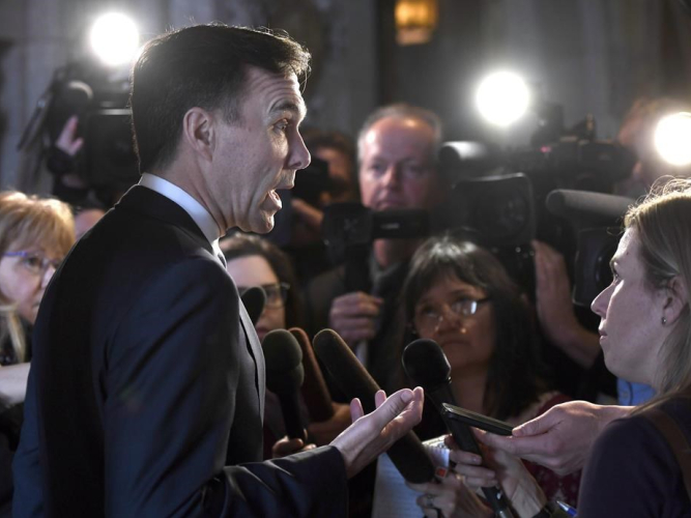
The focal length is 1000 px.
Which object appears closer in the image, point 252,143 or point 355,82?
point 252,143

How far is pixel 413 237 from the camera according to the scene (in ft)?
9.19

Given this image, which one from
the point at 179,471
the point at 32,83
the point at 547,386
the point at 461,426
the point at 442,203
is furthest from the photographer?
the point at 32,83

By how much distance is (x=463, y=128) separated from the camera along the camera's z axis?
4.63m

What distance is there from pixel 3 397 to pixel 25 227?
564 mm

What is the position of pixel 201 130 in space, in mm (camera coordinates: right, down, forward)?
(-205, -184, 1419)

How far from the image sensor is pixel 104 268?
1.32 meters

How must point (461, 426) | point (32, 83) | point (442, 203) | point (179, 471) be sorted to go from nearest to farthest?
point (179, 471) < point (461, 426) < point (442, 203) < point (32, 83)

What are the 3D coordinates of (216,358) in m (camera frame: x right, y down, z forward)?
(-0.16, 0.13, 1.26)

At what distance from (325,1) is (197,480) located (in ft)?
12.6

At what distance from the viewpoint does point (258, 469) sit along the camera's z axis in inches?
52.1

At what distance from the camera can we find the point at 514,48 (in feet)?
15.0

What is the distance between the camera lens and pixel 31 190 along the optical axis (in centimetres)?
419

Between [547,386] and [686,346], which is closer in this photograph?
[686,346]

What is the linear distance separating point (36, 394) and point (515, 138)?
2.09m

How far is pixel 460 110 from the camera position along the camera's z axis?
5.47 meters

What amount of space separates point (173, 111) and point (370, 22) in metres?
3.67

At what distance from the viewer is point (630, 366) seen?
1.47 m

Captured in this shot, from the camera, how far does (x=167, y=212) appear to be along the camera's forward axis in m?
1.39

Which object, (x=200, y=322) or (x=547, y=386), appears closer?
(x=200, y=322)

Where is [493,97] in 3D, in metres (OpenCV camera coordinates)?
(0.44, -0.48, 2.97)

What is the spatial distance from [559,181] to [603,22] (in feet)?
5.25

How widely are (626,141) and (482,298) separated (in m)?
0.77
